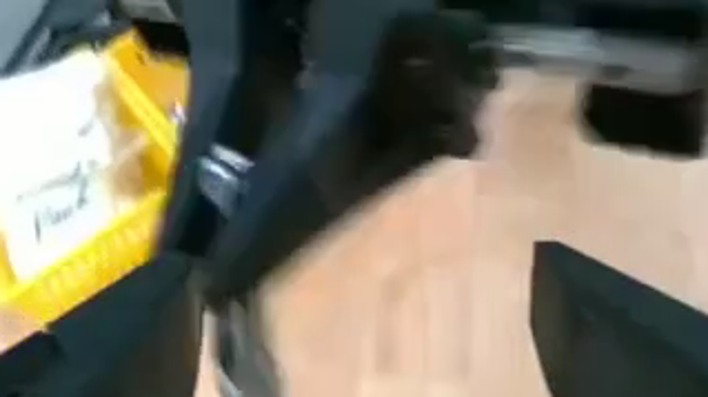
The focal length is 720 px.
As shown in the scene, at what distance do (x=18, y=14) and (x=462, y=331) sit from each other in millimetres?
2328

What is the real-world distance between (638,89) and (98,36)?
16.77 inches

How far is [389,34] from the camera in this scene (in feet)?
0.480

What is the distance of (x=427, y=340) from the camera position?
321 millimetres

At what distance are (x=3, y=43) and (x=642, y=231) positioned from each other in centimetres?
224.7

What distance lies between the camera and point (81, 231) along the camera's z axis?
34.8cm

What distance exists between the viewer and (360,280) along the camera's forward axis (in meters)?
0.346

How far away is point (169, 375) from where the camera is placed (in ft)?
0.281

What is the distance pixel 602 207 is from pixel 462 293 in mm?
78

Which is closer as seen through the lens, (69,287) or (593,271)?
(593,271)

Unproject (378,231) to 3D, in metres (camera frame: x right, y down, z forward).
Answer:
(0.011, 0.016, 0.362)

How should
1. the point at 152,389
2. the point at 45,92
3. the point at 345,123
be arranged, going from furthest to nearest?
1. the point at 45,92
2. the point at 345,123
3. the point at 152,389

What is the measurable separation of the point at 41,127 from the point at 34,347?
1.034ft

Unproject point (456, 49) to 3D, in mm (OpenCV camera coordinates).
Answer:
(21, -32, 152)

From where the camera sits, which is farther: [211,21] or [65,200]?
[65,200]

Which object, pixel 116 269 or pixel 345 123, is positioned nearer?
pixel 345 123

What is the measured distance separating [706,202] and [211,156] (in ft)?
0.852

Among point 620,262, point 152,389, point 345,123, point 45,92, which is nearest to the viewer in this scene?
point 152,389

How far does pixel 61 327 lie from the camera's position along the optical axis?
75 millimetres

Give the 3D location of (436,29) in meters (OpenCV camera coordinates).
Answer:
(0.017, -0.035, 0.148)

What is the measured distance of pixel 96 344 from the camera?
0.071m

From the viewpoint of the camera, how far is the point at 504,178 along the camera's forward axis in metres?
0.367

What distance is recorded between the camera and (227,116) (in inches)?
6.37
